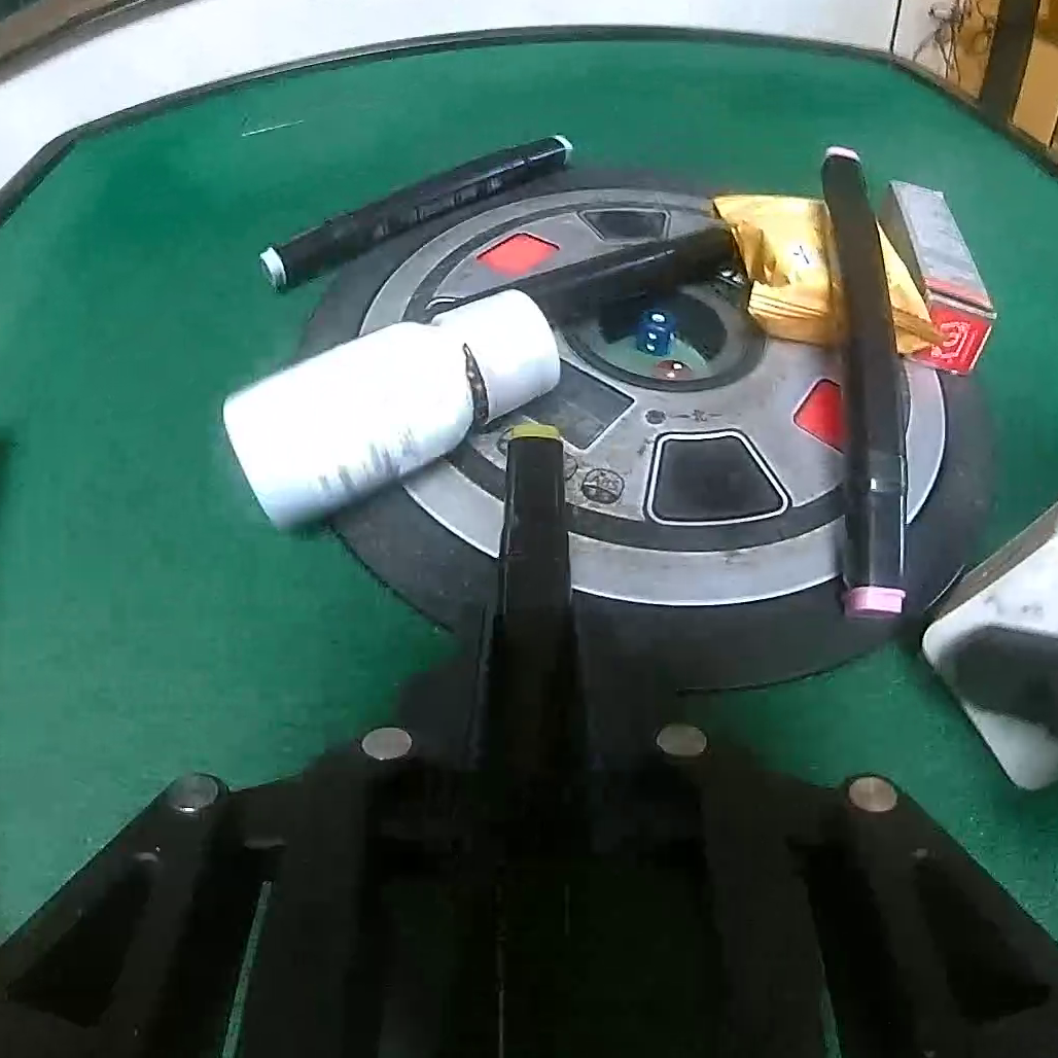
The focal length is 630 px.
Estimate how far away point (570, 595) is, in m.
0.120
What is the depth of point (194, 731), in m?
0.118
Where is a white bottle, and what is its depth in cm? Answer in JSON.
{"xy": [388, 408], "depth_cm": 14.2}
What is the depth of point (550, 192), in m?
0.260
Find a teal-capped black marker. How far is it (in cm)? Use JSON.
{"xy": [418, 207], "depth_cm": 24.4}
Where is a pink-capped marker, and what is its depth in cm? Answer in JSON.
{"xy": [861, 382], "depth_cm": 15.0}
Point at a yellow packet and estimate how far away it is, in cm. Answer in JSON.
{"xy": [788, 271], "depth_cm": 18.5}
